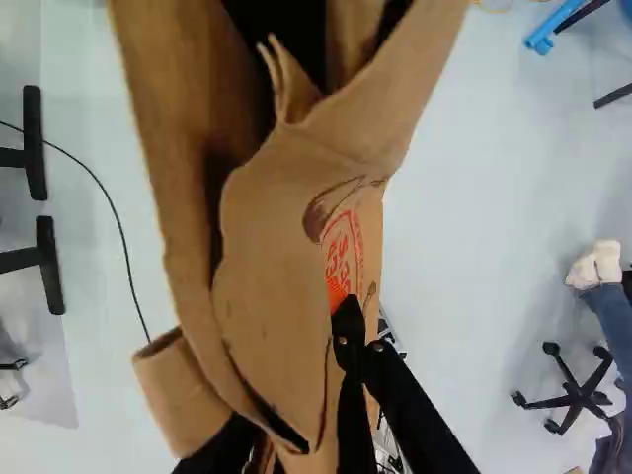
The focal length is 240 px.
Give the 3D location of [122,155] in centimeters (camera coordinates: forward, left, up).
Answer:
(122.7, 107.0, 48.1)

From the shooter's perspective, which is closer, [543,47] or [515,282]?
[543,47]

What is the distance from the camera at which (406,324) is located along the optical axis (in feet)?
4.599

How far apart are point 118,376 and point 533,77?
291.7cm

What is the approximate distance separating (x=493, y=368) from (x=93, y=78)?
2782 mm

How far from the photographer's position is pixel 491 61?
3.636 ft

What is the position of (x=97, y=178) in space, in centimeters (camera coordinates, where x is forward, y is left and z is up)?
(125.1, 123.5, 37.0)

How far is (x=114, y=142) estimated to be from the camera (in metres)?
1.214

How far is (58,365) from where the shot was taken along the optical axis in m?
1.463

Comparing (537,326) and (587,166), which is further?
(537,326)

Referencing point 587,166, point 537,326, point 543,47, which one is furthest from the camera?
point 537,326

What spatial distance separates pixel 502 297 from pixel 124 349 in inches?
91.16

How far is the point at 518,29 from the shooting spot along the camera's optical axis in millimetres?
1072

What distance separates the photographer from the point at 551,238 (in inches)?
50.72

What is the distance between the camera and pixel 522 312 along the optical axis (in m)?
1.383

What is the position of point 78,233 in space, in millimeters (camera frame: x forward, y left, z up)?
(1309, 1403, 73)

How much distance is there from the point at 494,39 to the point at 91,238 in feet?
7.699

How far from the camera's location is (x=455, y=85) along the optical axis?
1134 millimetres

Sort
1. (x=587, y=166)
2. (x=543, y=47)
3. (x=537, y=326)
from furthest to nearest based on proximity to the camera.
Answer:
(x=537, y=326) > (x=587, y=166) > (x=543, y=47)

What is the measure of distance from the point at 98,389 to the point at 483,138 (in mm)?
2760

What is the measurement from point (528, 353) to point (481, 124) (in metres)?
1.389

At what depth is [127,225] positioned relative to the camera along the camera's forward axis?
1303 millimetres
